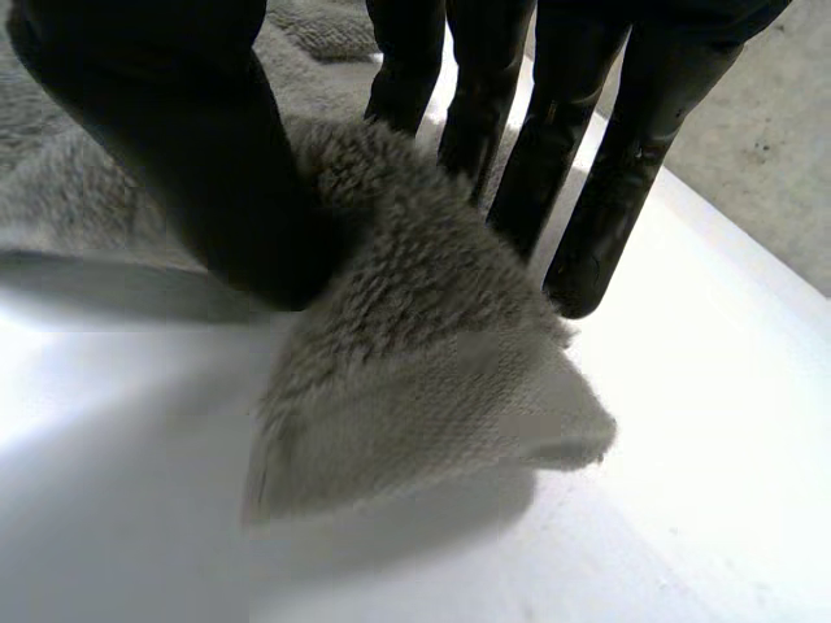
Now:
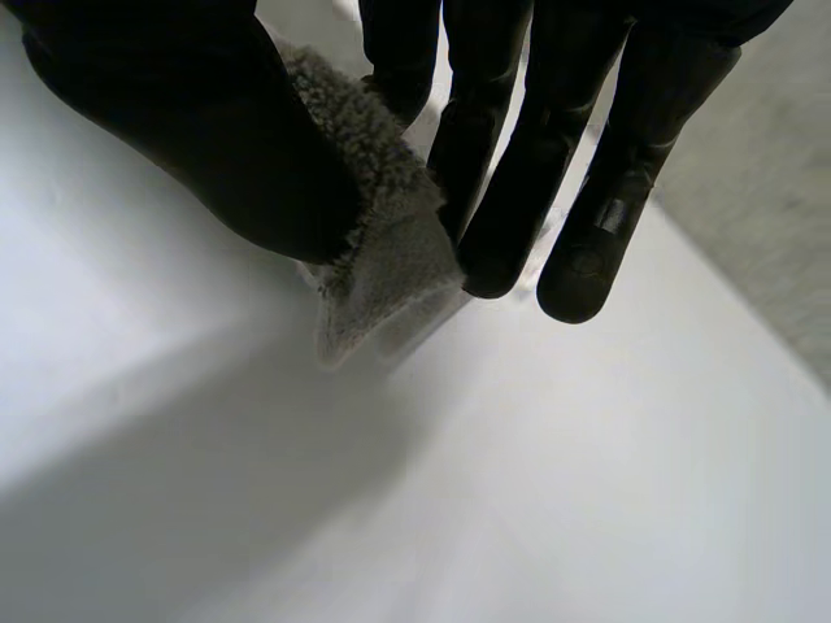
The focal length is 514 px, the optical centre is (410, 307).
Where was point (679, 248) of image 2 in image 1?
[828, 312]
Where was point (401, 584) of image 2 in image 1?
out of view
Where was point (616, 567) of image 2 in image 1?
out of view
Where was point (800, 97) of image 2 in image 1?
out of view
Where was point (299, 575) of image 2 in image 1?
out of view
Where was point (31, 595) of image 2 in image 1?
out of view
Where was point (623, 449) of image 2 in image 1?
out of view
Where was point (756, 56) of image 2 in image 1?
out of view
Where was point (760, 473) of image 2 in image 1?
out of view
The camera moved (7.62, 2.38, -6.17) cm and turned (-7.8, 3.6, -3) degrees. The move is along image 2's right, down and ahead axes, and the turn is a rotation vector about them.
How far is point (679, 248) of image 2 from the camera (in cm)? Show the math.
Match in image 1: (828, 312)
Lens distortion: small
Without the rotation = (828, 312) rotated by (7.8, -3.6, 3) degrees = (780, 263)
Disparity in x = 780 - 679 = 101 px
Pixels from centre = 780 - 410 = 370 px
Depth = (focal length * move right - pixels from centre * move ahead) / disparity = (514 * 7.62 - 370 * (-6.17)) / 101 = (3916.68 - (-2282.9)) / 101 = 6199.58 / 101 = 61.4 cm
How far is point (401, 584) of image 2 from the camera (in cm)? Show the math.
Match in image 1: out of view, so can't triangulate
Depth: about 19.4 cm
